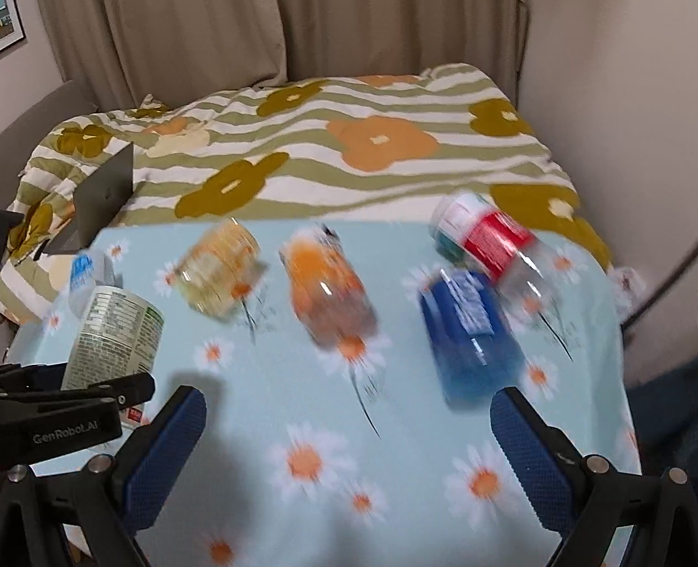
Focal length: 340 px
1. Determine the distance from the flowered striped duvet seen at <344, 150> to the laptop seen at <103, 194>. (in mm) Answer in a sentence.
Measured point to point, the flowered striped duvet seen at <344, 150> and the laptop seen at <103, 194> are 672 mm apart.
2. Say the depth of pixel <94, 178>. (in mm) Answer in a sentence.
Seen from the camera, pixel <94, 178> lies at a depth of 661 mm.
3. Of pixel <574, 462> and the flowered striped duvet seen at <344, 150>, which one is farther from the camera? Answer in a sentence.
Measured from the camera, the farther of the flowered striped duvet seen at <344, 150> and pixel <574, 462> is the flowered striped duvet seen at <344, 150>.
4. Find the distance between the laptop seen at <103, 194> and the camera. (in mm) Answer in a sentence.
The laptop seen at <103, 194> lies at roughly 733 mm from the camera.
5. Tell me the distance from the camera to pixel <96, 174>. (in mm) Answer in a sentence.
The camera depth at pixel <96, 174> is 664 mm.
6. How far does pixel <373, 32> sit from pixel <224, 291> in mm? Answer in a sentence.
The straight-line distance between pixel <224, 291> and pixel <373, 32> is 1381 mm.
